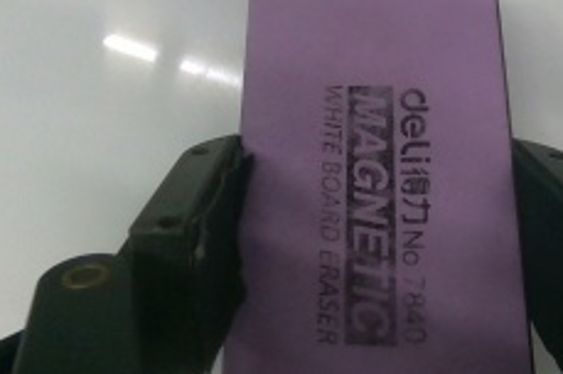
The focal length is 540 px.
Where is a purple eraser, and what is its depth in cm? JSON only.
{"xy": [379, 340], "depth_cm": 7.7}
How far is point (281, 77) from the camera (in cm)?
9.2
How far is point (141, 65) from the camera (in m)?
0.140
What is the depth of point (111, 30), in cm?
14.3
